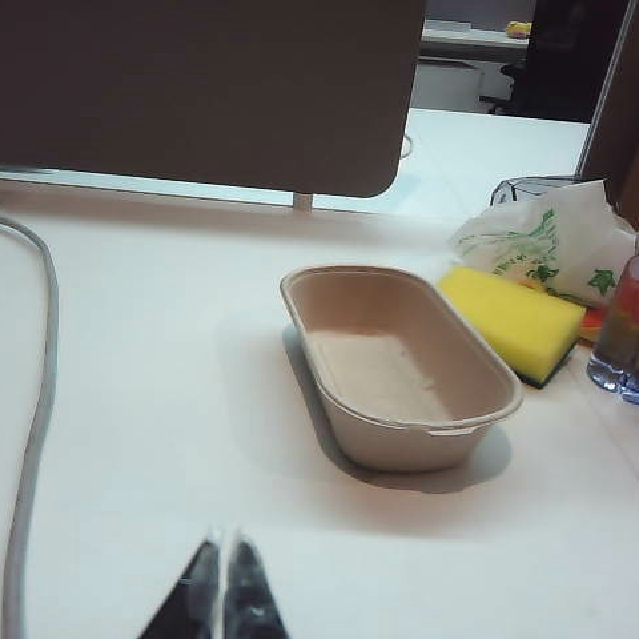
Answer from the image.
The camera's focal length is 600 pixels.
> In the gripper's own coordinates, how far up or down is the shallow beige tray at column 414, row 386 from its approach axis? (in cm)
down by 16.9
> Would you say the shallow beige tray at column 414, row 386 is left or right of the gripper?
right
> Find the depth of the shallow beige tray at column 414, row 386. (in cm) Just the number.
40.5
